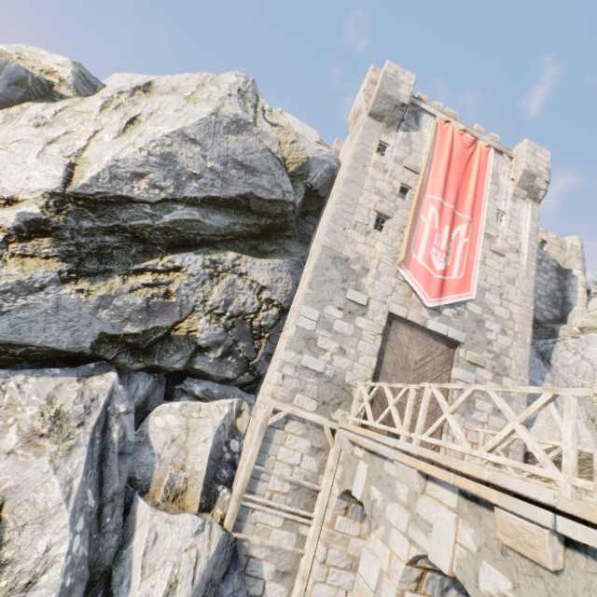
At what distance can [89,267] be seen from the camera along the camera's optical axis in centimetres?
822

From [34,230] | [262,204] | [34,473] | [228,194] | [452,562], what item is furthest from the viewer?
[262,204]

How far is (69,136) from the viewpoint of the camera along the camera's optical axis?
30.4 ft

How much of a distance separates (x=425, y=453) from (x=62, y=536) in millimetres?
6522

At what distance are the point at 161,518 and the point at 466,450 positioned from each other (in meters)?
6.45

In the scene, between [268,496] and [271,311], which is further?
[271,311]

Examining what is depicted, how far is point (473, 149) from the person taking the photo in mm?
13398

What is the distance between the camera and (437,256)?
1123cm

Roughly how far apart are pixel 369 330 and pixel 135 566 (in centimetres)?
814

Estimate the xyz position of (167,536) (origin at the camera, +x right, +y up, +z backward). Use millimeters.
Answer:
(-2806, -5103, -6391)

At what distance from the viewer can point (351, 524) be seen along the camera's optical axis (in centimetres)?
780

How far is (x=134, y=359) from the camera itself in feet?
28.3

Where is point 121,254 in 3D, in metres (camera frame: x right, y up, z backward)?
(-5.21, 1.31, -8.80)

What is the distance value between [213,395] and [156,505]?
338cm

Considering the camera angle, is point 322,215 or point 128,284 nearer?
point 128,284

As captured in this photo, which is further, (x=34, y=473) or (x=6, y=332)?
(x=6, y=332)

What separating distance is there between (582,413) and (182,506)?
14.5m

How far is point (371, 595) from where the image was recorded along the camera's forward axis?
5312 millimetres

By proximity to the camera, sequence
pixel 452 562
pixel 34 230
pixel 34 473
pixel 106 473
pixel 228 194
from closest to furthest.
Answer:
pixel 452 562 → pixel 34 473 → pixel 106 473 → pixel 34 230 → pixel 228 194

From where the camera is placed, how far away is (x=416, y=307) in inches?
421

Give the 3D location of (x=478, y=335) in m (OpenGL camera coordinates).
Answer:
(6.70, -1.37, -11.08)

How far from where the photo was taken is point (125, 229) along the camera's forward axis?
881 centimetres

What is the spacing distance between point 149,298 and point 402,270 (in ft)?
27.7
